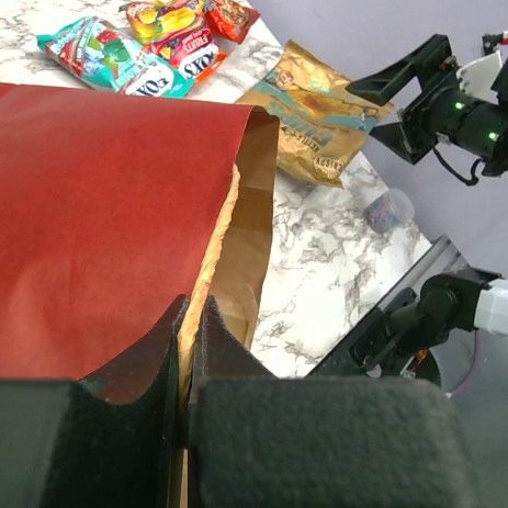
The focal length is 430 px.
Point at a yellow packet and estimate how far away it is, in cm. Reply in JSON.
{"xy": [327, 123], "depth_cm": 66.9}
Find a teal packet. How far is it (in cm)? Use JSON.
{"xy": [91, 47], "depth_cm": 51.2}
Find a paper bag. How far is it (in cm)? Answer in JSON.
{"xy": [40, 219], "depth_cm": 20.5}
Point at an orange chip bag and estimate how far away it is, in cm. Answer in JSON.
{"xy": [229, 19], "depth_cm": 68.5}
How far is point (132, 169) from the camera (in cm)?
21.4
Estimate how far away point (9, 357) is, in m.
0.168
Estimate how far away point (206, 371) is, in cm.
8.1
